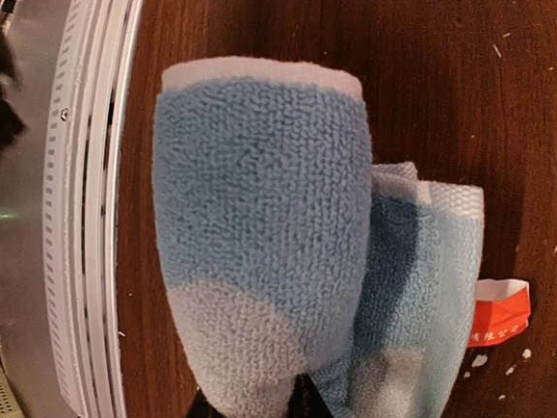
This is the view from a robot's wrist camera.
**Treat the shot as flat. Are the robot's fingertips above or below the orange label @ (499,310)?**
below

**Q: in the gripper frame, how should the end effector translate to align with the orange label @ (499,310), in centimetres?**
6.7 right / 3.4 up

